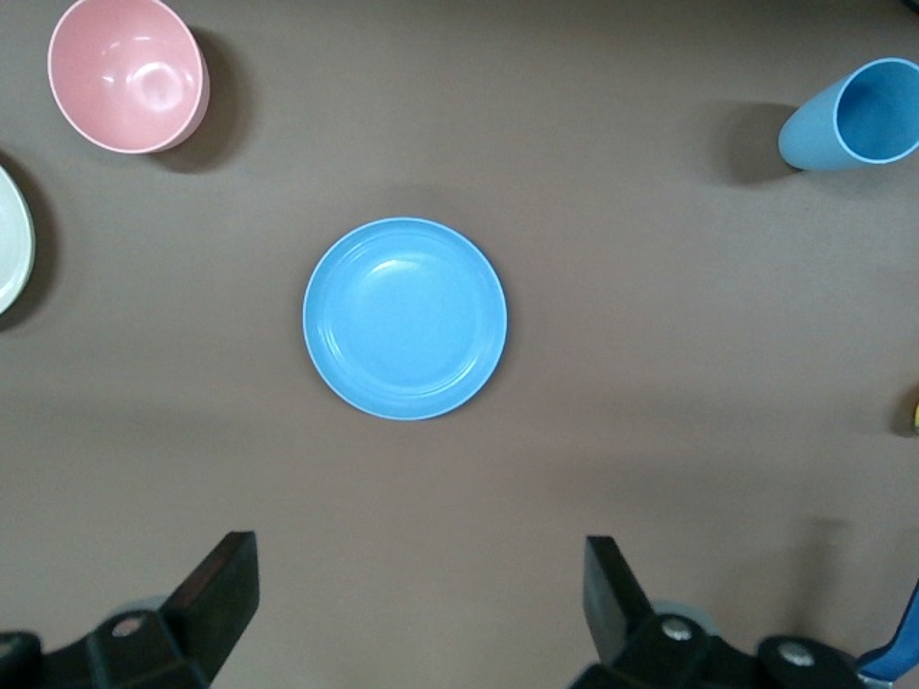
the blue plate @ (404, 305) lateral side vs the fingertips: left
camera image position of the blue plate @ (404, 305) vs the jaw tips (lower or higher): higher
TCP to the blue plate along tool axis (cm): 40.2
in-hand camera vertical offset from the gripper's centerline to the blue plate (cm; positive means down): -5.5
